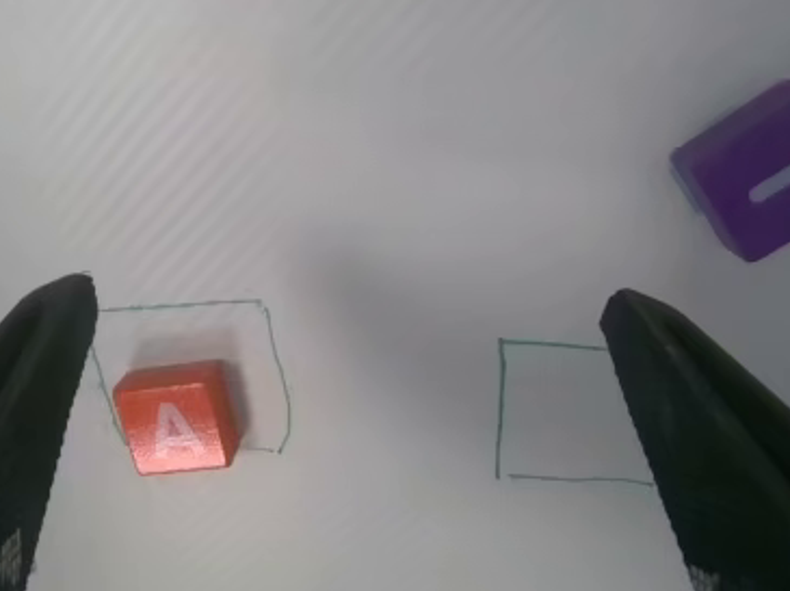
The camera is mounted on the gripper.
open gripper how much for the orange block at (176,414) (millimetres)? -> 33 mm
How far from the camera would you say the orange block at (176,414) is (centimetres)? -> 20.3 cm
